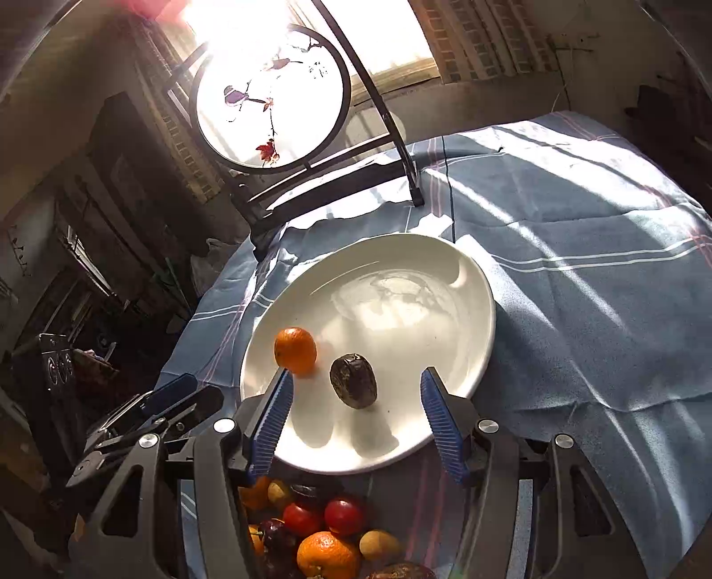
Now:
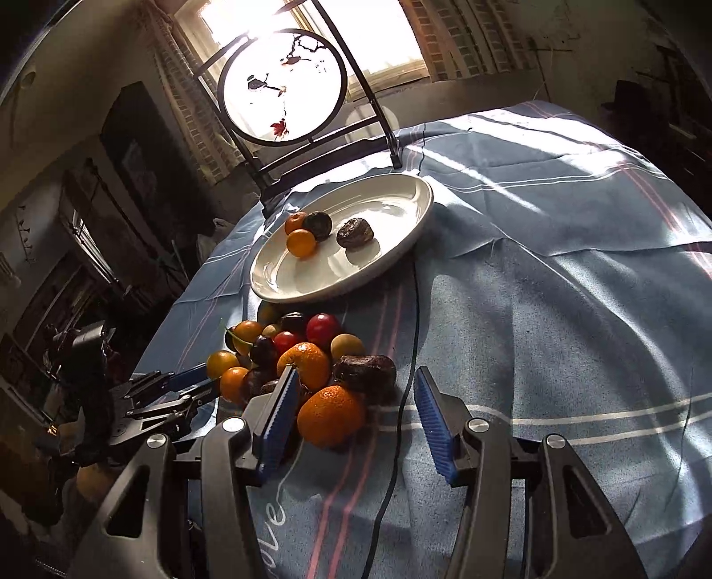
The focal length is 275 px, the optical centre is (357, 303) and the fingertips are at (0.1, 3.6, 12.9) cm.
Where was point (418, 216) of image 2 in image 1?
[470, 329]
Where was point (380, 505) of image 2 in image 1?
out of view
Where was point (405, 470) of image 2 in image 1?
out of view
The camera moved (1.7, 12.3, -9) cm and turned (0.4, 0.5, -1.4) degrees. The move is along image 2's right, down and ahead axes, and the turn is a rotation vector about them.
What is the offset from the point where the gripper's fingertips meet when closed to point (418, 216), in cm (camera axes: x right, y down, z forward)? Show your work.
Match in image 1: (470, 329)
Lens distortion: small
Without the rotation = (470, 329) rotated by (-0.4, -0.5, 1.4) degrees = (467, 334)
Disparity in y = 334 − 216 = 118 px
Pixels from centre = 334 − 303 = 31 px
Depth = (focal length × move down − pixels from centre × move ahead) ÷ disparity = (275 × 12.3 − 31 × (-9)) ÷ 118 = (3382.5 − (-279)) ÷ 118 = 3661.5 ÷ 118 = 31.0 cm
Right of the camera ≈ 7.1 cm
Down from the camera ≈ -10.3 cm
From the fingertips = (right, down, depth) − fingertips = (7.1, -10.3, 31.0) − (0.1, 3.6, 12.9) = (7.0, -13.9, 18.1) cm
Between the fingers? no
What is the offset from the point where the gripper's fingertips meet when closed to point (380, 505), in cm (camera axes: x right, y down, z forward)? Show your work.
Match in image 1: out of view, so can't triangulate
Estimated depth ≈ 12.2 cm
Right of the camera ≈ 1.2 cm
Down from the camera ≈ 11.2 cm
From the fingertips = (right, down, depth) − fingertips = (1.2, 11.2, 12.2) − (0.1, 3.6, 12.9) = (1.1, 7.6, -0.7) cm
Between the fingers? no
